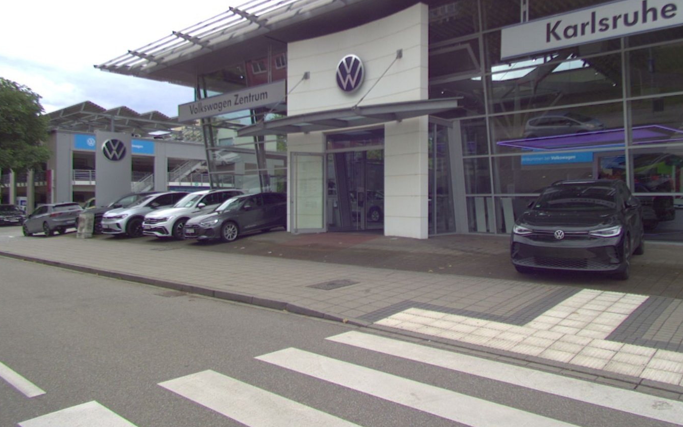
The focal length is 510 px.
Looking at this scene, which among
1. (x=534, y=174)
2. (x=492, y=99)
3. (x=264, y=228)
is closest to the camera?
(x=492, y=99)

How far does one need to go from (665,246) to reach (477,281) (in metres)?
5.79

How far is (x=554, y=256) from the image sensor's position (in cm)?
829

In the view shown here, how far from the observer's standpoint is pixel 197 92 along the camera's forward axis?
71.5 feet

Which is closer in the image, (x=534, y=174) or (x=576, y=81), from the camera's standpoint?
(x=576, y=81)

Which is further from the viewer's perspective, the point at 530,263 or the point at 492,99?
the point at 492,99

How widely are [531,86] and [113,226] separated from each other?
63.4 ft

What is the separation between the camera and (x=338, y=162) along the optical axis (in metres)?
18.1

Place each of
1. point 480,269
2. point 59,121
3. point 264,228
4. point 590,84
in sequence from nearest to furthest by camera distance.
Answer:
point 480,269 → point 264,228 → point 590,84 → point 59,121

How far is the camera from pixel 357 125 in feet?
47.8

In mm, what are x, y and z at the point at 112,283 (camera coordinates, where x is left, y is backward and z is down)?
(4652, -10449, 1381)

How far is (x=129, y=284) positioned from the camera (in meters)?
10.1

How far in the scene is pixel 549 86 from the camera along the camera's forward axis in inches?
938

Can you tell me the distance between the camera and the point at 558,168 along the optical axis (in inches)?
1181

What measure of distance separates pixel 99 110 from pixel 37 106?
20.5ft

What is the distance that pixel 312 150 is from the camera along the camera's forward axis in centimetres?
1613

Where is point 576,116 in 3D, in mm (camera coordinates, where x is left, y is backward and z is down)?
(-15096, -31931, -6029)

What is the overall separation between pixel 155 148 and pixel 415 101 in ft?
132

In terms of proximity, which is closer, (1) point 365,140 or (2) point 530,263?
(2) point 530,263

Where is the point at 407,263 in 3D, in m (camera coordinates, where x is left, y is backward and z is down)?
(-1.44, -10.93, 1.04)

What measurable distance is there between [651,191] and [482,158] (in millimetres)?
4241

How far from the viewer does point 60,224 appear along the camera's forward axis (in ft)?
76.6

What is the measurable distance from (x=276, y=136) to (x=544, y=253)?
1042 cm
